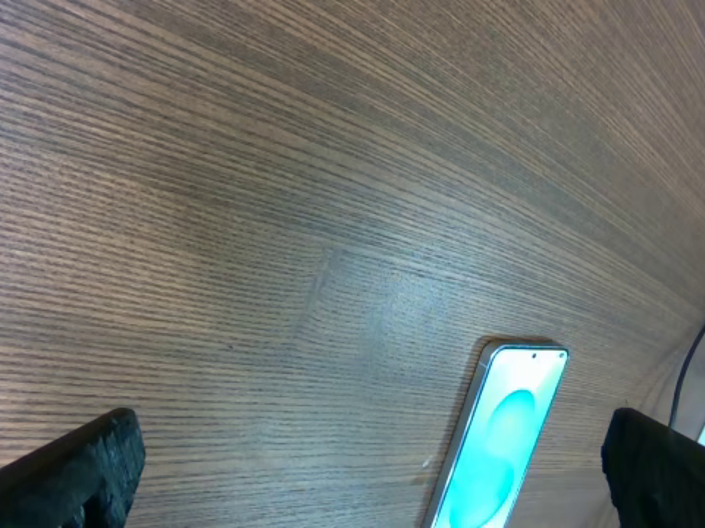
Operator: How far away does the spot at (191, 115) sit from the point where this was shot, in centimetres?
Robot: around 13.9 cm
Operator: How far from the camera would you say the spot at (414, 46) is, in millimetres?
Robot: around 169 mm
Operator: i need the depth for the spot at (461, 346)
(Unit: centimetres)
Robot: around 23.0 cm
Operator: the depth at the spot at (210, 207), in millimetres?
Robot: around 149 mm
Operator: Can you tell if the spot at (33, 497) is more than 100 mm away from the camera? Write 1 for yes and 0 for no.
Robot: 0
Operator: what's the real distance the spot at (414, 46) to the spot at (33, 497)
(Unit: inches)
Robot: around 6.5 in
